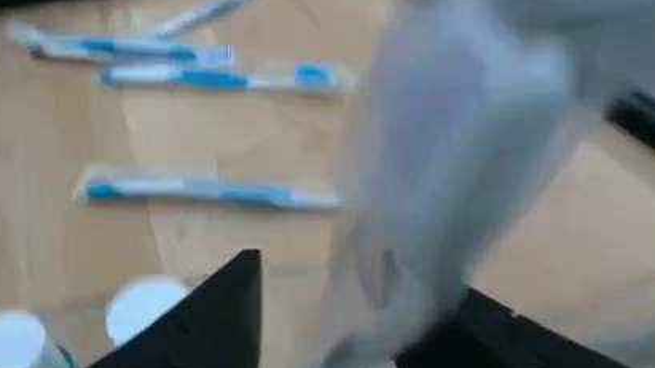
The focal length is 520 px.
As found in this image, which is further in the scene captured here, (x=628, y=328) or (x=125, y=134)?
(x=125, y=134)

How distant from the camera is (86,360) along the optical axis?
8.41 inches

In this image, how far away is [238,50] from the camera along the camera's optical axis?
1.386 ft

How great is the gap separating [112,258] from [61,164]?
0.304 feet

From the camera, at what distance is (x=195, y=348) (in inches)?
2.44

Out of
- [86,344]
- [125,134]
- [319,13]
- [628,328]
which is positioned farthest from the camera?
[319,13]

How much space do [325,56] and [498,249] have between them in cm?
21.7

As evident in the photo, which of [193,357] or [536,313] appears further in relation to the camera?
[536,313]

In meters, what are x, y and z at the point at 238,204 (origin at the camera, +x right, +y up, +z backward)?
(-0.051, -0.012, -0.288)

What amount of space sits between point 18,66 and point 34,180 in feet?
0.51

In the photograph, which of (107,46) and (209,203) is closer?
(209,203)

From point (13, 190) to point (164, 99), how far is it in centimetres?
12.3

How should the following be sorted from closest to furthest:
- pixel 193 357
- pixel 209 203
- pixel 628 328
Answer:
1. pixel 193 357
2. pixel 628 328
3. pixel 209 203

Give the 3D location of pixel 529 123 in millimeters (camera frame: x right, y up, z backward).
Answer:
(24, 7, -64)

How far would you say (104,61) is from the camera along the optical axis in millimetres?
404

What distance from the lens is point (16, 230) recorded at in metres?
0.27

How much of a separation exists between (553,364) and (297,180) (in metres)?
0.25

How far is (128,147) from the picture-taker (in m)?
0.32

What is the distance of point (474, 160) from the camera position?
0.07 meters

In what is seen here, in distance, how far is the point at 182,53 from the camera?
406 mm

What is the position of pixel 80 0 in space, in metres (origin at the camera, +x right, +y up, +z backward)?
(-0.249, 0.185, -0.490)

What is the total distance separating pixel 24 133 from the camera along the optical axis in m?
0.33
